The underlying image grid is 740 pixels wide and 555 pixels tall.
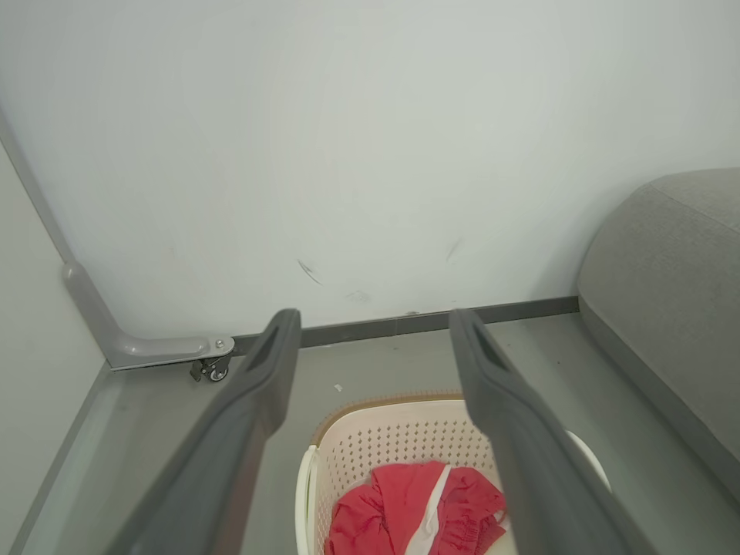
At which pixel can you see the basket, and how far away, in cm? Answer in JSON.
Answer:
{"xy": [383, 431], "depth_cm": 48.5}

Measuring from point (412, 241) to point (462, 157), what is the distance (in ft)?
0.53

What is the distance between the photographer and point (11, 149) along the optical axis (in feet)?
1.50

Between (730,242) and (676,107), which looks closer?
(730,242)

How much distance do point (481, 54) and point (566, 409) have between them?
22.27 inches

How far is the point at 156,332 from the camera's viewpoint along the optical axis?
681 mm

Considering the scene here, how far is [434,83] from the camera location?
19.96 inches

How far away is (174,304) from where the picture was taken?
65.5 cm

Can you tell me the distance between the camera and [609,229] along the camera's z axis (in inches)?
24.02

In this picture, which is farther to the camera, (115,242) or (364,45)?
(115,242)

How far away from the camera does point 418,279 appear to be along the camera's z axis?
71.1 cm

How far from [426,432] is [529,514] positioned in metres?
0.47

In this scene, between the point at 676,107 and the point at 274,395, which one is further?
the point at 676,107

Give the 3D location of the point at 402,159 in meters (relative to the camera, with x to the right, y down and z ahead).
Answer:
(0.049, -0.176, 0.566)

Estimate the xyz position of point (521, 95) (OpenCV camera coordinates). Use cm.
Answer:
(21.7, -26.2, 53.0)

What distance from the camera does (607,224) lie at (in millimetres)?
616

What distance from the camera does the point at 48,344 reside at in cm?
50.2

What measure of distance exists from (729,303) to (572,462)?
1.744 ft
